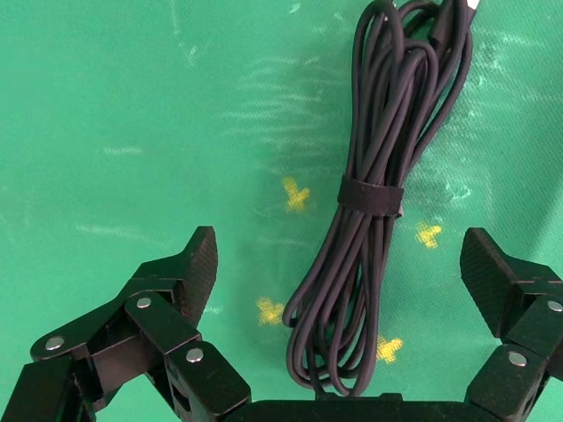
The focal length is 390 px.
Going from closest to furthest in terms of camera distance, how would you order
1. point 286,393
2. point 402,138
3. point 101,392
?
point 101,392 < point 402,138 < point 286,393

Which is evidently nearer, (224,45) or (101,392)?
(101,392)

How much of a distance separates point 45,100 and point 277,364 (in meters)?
0.173

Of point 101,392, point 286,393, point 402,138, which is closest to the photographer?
point 101,392

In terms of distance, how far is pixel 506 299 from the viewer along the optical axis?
11.4cm

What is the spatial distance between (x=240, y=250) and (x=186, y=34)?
10.2 cm

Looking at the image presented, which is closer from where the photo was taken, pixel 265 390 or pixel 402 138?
pixel 402 138

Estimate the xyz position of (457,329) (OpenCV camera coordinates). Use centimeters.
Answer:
(8.8, 5.9, 18.4)

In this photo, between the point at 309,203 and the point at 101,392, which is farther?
the point at 309,203

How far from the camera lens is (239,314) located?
7.98 inches

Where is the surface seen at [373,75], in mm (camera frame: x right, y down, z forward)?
(36, -53, 148)

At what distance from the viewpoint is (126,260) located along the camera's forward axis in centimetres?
20.6

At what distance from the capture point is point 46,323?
0.224m

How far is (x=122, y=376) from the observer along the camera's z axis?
0.352ft

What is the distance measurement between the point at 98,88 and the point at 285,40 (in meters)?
0.090

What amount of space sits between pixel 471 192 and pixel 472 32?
6.8 centimetres

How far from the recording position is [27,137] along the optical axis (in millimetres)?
200

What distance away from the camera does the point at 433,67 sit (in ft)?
0.461

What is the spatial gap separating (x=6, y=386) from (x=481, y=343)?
267 millimetres

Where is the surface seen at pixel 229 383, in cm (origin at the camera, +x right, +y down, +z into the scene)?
(-1.0, 3.5, 8.0)

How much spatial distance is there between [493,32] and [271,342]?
0.585 feet

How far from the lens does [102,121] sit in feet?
0.627

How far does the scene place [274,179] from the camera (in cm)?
18.3
